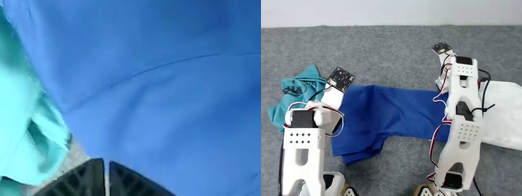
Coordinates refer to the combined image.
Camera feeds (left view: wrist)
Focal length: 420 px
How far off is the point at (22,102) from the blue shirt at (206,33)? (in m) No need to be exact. Estimated: 0.09 meters.
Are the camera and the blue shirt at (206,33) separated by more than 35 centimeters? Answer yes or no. No.
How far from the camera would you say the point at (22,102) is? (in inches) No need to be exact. Approximately 8 inches.
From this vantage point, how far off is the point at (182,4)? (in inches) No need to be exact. The depth is 8 inches.
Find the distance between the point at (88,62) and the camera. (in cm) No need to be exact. 20 centimeters, roughly.
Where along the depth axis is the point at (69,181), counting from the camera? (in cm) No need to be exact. 12 centimeters from the camera.
